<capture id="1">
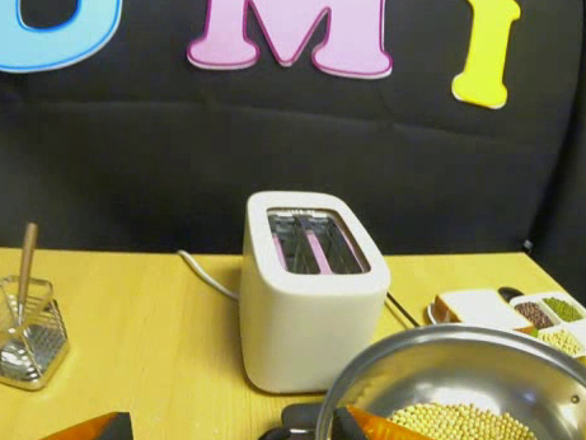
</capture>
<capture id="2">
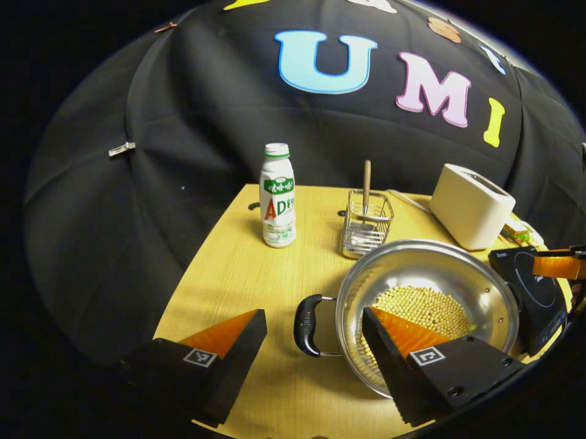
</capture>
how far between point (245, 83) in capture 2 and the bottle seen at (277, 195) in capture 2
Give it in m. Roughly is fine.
0.47 metres
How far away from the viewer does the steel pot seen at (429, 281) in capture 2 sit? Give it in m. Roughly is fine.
0.25 metres
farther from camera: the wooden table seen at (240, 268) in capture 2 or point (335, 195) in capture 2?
point (335, 195) in capture 2
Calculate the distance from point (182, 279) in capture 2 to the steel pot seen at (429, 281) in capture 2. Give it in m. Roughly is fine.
0.40 metres
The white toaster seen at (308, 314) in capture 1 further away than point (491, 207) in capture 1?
no
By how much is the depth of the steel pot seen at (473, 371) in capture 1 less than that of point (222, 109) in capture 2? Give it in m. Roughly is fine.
0.17 metres
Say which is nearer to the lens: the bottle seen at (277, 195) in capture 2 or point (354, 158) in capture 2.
the bottle seen at (277, 195) in capture 2
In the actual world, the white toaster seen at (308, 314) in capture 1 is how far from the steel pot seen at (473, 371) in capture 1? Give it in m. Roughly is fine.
0.17 metres
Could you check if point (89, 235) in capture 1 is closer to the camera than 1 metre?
yes
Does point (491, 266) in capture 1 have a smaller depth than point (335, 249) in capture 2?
no
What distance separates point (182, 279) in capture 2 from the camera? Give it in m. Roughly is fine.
0.27 metres
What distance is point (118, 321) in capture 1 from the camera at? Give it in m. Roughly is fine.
0.49 metres
